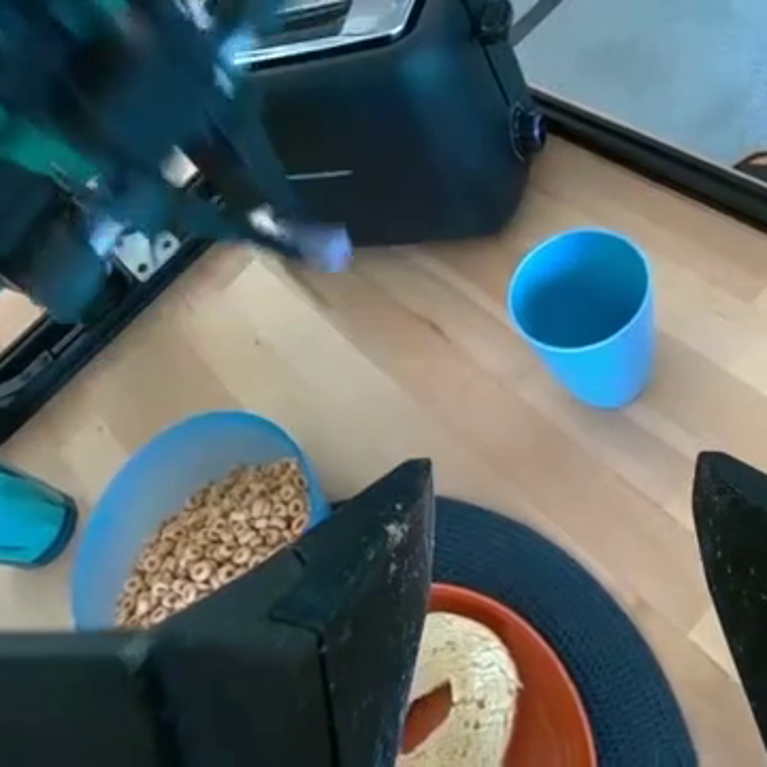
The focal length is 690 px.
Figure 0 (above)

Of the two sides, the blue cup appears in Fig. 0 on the right.
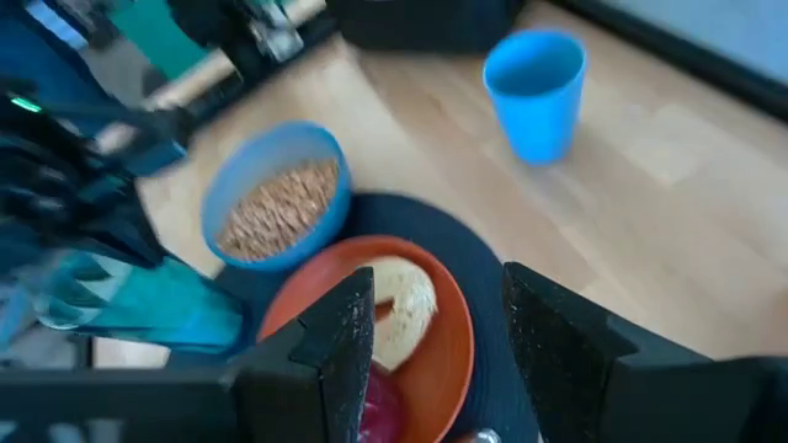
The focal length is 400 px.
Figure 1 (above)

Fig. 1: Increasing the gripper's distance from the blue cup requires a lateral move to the left.
